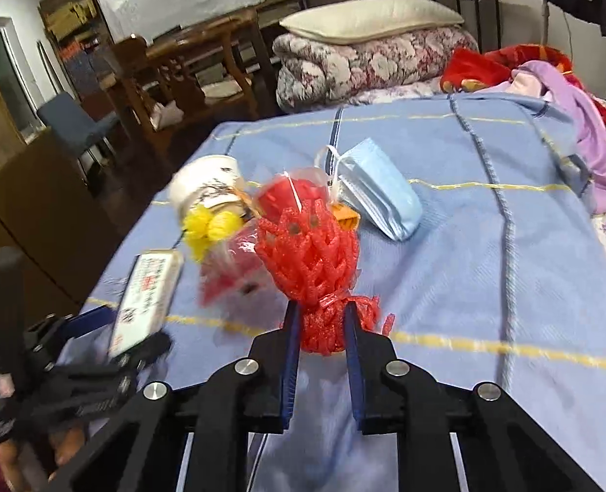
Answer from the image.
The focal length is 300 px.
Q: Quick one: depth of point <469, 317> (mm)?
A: 158 mm
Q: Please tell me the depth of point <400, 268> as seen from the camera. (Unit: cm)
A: 19.8 cm
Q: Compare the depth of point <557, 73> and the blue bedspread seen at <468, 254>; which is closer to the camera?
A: the blue bedspread seen at <468, 254>
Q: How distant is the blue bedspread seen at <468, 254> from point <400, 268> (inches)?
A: 2.0 in
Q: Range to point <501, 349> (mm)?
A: 138 mm
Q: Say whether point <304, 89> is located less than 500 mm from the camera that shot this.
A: no
